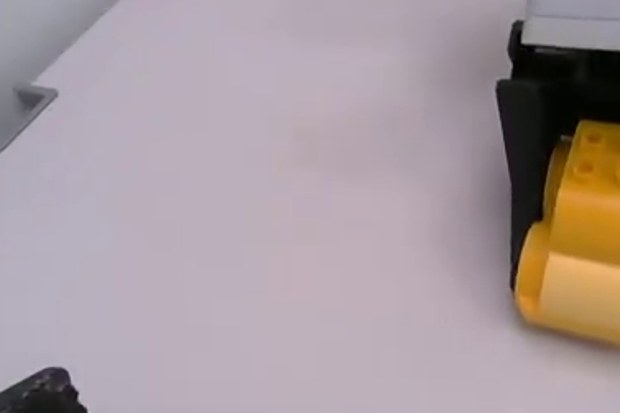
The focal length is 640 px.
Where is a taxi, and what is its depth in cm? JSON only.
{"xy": [602, 218], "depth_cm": 23.4}
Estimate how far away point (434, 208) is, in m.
0.315
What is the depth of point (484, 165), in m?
0.330
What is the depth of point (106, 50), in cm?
45.5
